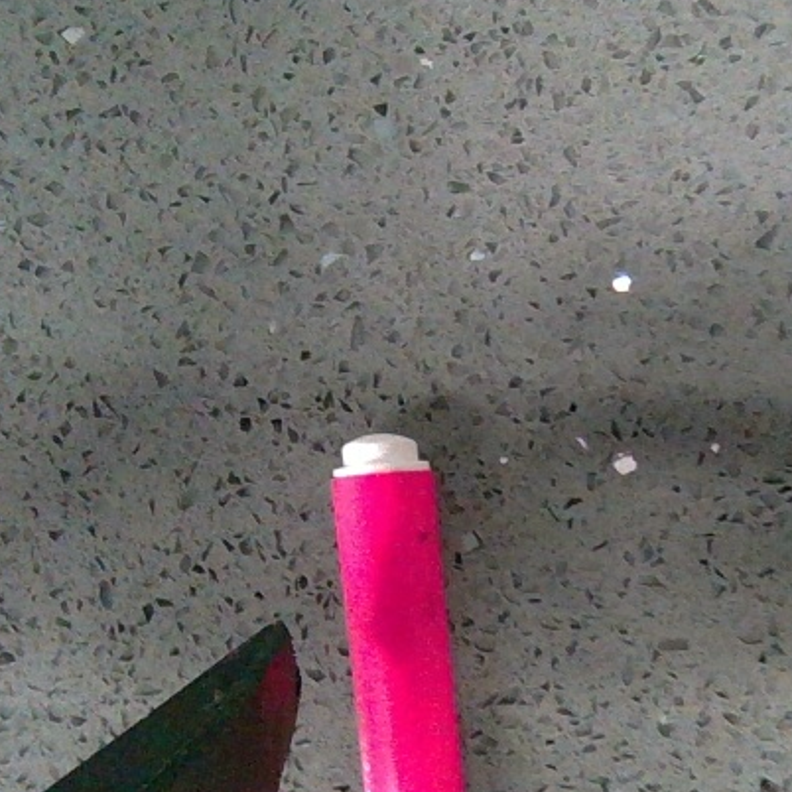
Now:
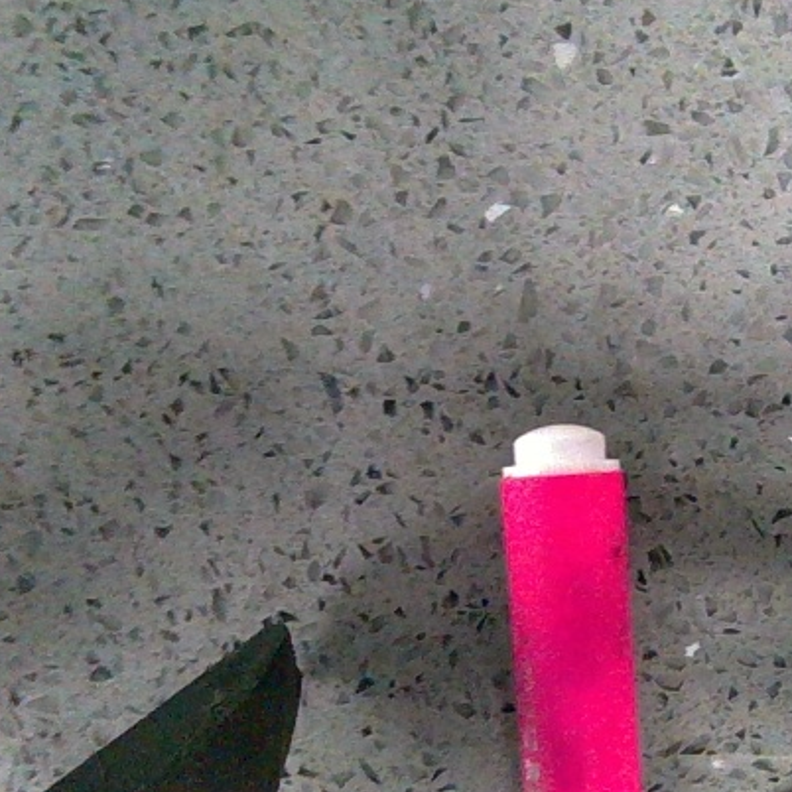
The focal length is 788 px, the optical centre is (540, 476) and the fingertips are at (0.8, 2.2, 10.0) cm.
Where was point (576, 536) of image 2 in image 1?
[393, 525]
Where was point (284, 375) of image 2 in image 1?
[156, 399]
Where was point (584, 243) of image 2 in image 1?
[402, 283]
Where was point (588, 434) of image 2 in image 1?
[401, 440]
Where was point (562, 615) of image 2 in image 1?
[384, 590]
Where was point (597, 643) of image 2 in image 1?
[415, 613]
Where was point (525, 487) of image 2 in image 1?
[351, 485]
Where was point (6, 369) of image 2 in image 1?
out of view
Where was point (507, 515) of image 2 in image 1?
[336, 509]
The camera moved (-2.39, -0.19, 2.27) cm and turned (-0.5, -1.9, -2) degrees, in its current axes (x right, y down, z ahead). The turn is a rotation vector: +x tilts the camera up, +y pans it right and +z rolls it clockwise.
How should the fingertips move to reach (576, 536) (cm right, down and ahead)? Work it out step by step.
In image 1: (393, 525)
Lens distortion: small
Corrected for the turn = (393, 525) rotated by (0.5, 1.9, 2) degrees = (418, 513)
Parallax in x = 418 − 576 = -158 px
Pixels from centre = 418 − 540 = -122 px
Depth = (focal length × move right − pixels from centre × move ahead) ÷ parallax = (788 × (-2.39) − (-122) × 2.27) ÷ (-158) = (-1883.32 − (-276.94)) ÷ (-158) = -1606.38 ÷ (-158) = 10.2 cm
Right of the camera = (x − centre x) × depth ÷ focal length = (576 − 540) × 10.2 ÷ 788 = 0.5 cm
Down from the camera = (y − centre y) × depth ÷ focal length = (536 − 476) × 10.2 ÷ 788 = 0.8 cm
Offset = (right, down, depth) − fingertips = (0.5, 0.8, 10.2) − (0.8, 2.2, 10.0) = (-0.3, -1.4, 0.2) cm
Between the fingers? maybe
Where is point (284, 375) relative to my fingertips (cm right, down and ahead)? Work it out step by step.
In image 1: (156, 399)
Lens distortion: small
Corrected for the turn = (156, 399) rotated by (0.5, 1.9, 2) degrees = (190, 381)
Parallax in x = 190 − 284 = -94 px
Pixels from centre = 190 − 540 = -350 px
Depth = (focal length × move right − pixels from centre × move ahead) ÷ parallax = (788 × (-2.39) − (-350) × 2.27) ÷ (-94) = (-1883.32 − (-794.5)) ÷ (-94) = -1088.82 ÷ (-94) = 11.6 cm
Right of the camera = (x − centre x) × depth ÷ focal length = (284 − 540) × 11.6 ÷ 788 = -3.8 cm
Down from the camera = (y − centre y) × depth ÷ focal length = (375 − 476) × 11.6 ÷ 788 = -1.5 cm
Offset = (right, down, depth) − fingertips = (-3.8, -1.5, 11.6) − (0.8, 2.2, 10.0) = (-4.6, -3.7, 1.6) cm
Between the fingers? no
